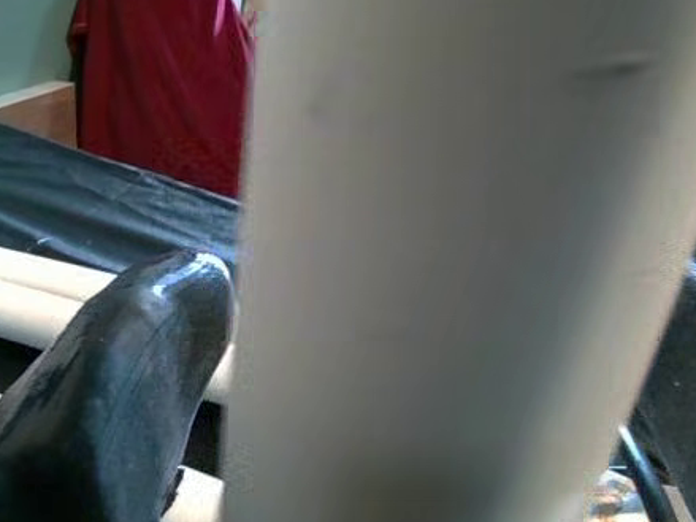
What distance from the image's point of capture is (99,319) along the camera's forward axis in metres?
0.072

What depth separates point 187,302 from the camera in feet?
0.278

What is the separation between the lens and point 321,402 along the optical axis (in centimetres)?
6.0

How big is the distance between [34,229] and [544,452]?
0.572m

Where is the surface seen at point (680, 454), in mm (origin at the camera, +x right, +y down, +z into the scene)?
(41, 24, 79)

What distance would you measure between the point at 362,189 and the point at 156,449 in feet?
0.140

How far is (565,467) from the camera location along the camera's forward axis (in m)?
0.062

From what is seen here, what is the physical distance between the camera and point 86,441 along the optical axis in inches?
2.46

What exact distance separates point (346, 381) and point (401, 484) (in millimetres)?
12

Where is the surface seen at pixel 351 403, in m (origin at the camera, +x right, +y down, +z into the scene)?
(0.000, 0.013, 0.059)

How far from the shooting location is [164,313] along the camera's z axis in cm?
7.8

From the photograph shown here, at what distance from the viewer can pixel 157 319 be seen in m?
0.077

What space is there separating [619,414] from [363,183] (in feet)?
0.124

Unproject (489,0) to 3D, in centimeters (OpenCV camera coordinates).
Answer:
(0.9, -1.7, 4.1)

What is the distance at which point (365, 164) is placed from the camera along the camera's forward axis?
0.162 ft

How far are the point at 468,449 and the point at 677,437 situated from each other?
3.7 cm

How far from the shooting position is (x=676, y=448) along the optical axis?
0.262 ft
